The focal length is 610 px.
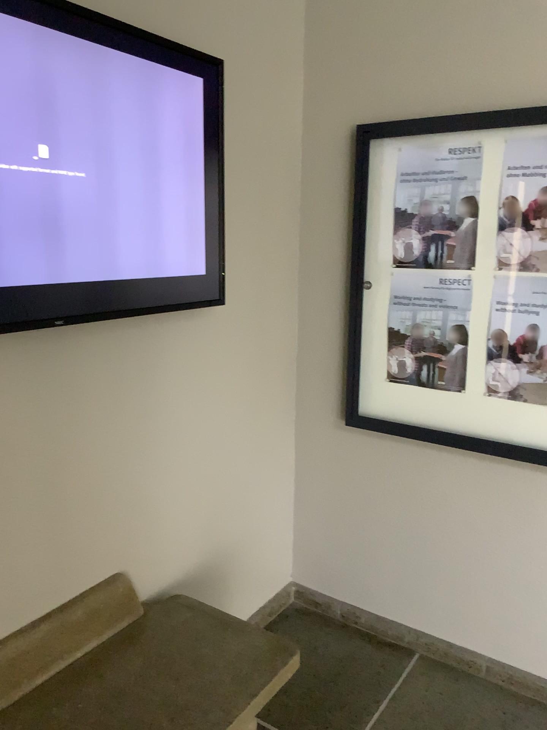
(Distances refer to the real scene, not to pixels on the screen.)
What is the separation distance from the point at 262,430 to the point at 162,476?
566 millimetres

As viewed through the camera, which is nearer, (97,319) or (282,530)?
(97,319)

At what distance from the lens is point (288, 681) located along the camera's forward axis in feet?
7.19

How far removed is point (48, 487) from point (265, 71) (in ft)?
5.17

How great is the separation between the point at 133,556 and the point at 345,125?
5.51 ft

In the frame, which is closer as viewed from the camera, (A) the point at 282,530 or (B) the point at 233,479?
(B) the point at 233,479

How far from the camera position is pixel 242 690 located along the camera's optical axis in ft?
5.06

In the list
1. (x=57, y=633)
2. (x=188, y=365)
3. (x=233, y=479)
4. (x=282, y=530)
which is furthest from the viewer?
(x=282, y=530)

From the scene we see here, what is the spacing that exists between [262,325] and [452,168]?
878 mm

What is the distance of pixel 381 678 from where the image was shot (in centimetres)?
224

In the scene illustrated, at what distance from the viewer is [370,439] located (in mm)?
2410

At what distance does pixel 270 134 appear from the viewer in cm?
223

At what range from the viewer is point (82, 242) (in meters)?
1.49

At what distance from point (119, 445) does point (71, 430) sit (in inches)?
7.5

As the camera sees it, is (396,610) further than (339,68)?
Yes

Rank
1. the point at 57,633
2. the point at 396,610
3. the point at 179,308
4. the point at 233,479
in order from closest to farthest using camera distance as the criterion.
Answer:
the point at 57,633
the point at 179,308
the point at 233,479
the point at 396,610

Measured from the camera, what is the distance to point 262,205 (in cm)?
223

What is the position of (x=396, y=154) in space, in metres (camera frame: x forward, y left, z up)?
(2.16, -0.44, 0.72)

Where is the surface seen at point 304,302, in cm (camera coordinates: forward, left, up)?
(244, -13, 22)

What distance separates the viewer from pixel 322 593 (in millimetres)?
2645

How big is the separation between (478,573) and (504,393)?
69 cm

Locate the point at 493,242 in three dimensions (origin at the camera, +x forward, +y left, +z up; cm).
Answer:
(202, -73, 38)

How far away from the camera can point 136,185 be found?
1.61 meters
